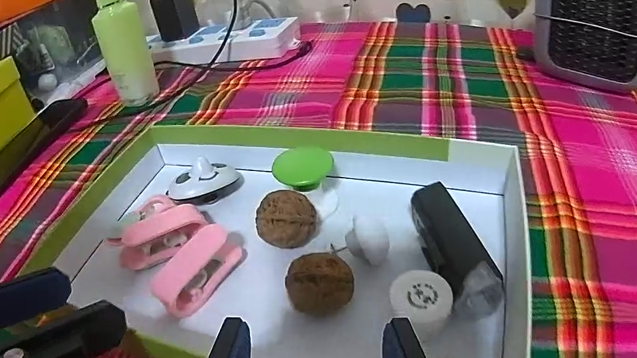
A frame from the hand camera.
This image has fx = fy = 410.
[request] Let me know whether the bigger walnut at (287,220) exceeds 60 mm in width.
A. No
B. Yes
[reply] A. No
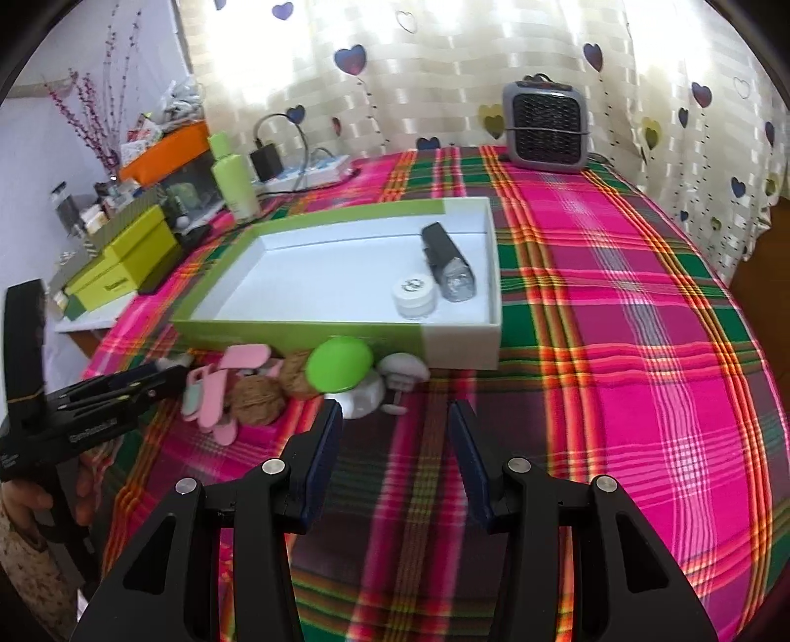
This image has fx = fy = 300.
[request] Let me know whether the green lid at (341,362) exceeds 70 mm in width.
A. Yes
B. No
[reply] B. No
